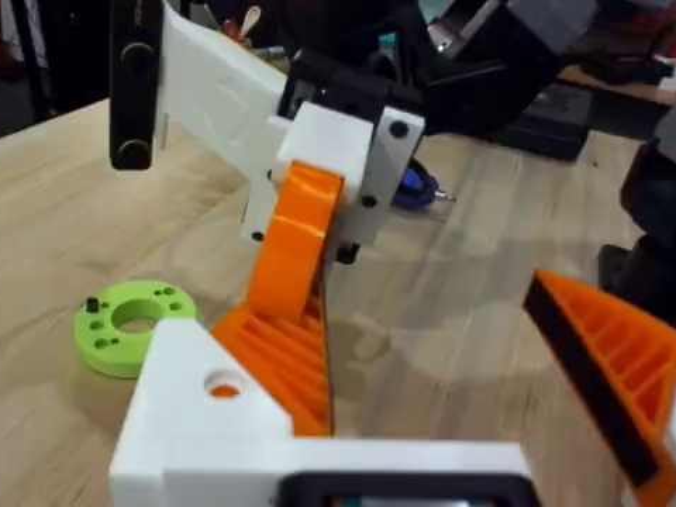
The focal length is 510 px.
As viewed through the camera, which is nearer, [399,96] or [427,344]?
[399,96]

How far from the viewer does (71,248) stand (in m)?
0.44

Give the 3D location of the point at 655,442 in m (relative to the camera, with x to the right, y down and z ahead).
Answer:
(0.062, 0.037, 0.106)

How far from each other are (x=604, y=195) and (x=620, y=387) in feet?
2.06

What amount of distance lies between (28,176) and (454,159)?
522 millimetres

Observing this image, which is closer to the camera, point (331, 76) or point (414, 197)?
point (331, 76)

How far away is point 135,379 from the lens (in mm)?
337

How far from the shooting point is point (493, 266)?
0.51m

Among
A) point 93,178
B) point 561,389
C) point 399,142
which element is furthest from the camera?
point 93,178

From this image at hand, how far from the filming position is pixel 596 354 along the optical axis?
12.8cm

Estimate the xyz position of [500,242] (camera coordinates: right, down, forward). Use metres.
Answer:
(0.167, -0.011, 0.548)

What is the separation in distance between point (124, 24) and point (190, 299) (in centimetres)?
19.0

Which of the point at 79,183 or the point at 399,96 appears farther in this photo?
the point at 79,183

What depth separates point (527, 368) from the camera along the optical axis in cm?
40.4

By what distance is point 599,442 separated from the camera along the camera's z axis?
1.168 ft

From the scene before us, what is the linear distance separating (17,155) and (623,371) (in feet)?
2.08

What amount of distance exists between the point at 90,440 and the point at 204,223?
25.1cm

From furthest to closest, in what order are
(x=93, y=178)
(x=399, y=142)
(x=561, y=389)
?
(x=93, y=178) → (x=561, y=389) → (x=399, y=142)

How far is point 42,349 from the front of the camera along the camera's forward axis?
344 millimetres

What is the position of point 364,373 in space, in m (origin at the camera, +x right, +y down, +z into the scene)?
(0.018, 0.087, 0.374)

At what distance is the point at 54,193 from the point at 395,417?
0.41m

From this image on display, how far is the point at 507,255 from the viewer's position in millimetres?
530

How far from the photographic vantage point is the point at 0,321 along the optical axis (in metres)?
0.36
